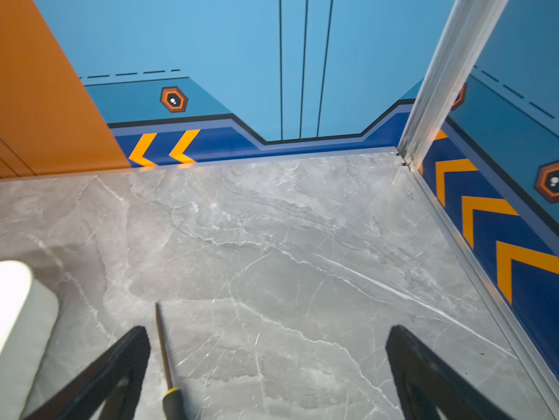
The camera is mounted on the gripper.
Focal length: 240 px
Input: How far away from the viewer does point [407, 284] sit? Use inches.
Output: Approximately 12.3 in.
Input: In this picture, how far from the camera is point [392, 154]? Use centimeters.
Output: 46.5 cm from the camera.
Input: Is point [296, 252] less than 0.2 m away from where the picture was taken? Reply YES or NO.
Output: NO
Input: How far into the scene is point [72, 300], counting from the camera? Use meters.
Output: Roughly 0.304 m.
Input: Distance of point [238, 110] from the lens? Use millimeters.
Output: Maybe 426 mm.
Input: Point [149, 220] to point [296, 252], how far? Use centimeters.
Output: The distance is about 24.5 cm.
